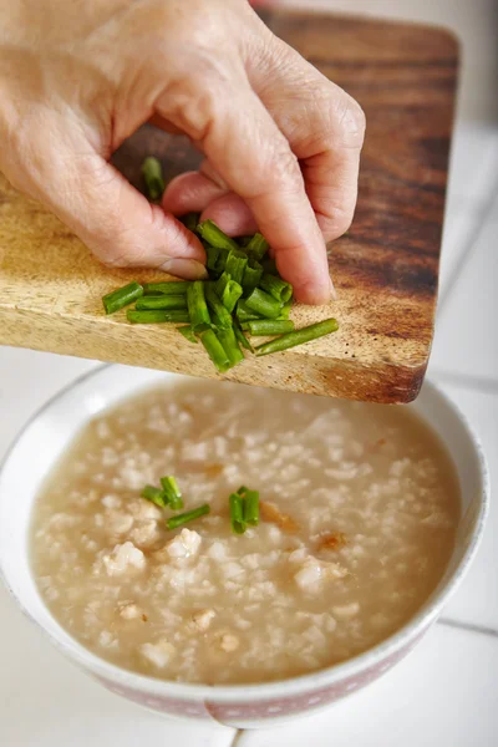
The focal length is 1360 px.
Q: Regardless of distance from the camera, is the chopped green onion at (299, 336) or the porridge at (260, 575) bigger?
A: porridge
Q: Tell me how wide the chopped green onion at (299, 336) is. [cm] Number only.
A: 0.5
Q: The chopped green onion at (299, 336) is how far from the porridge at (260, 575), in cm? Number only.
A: 8.2
